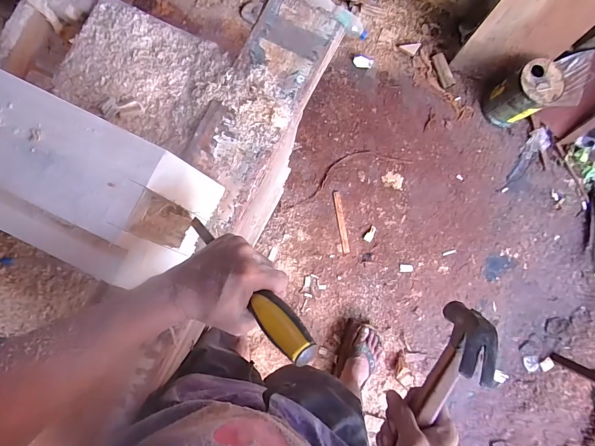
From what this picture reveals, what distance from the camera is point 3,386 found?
23.1cm

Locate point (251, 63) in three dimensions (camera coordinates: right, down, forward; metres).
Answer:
(-0.071, -0.238, 0.500)

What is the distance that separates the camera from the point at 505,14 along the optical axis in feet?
4.051

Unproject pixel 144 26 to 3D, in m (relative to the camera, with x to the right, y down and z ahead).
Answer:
(-0.245, -0.313, 0.524)

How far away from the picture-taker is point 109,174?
38.6 cm

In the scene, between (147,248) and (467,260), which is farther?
(467,260)

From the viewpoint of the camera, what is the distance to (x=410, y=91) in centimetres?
145.7

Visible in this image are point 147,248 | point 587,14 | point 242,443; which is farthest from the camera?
point 587,14

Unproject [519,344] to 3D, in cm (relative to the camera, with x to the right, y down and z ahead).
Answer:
(88.5, 48.8, 138.5)

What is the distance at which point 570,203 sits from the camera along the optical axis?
4.892 ft

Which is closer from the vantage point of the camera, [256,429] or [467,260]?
[256,429]

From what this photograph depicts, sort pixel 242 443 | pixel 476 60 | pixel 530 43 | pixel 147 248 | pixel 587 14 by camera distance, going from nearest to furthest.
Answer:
pixel 242 443, pixel 147 248, pixel 587 14, pixel 530 43, pixel 476 60

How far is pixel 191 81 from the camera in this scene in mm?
504

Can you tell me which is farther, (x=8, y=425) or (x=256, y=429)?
(x=256, y=429)

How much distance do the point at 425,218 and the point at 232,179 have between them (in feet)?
3.560

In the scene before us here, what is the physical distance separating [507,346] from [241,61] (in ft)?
4.846

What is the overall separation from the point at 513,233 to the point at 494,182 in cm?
22.6

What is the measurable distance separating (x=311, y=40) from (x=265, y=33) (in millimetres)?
70

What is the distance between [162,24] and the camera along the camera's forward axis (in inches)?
21.06

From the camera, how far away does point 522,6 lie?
119.7 cm

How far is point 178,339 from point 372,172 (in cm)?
110.4

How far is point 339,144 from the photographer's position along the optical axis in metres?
1.381

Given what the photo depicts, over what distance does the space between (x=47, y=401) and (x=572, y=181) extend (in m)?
1.884
